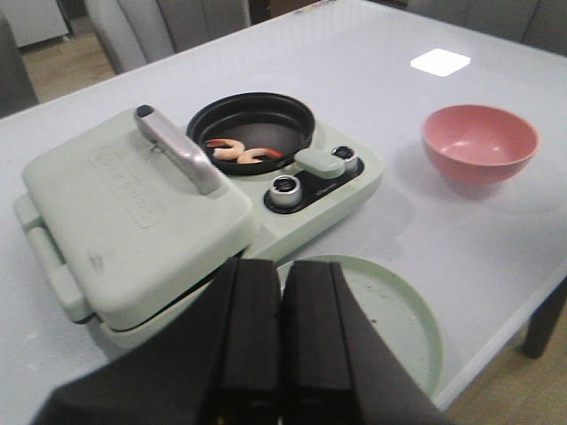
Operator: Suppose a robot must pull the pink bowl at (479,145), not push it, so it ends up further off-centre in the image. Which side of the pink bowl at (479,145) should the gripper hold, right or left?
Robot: Right.
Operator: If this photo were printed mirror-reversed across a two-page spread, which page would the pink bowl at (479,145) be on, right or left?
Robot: Left.
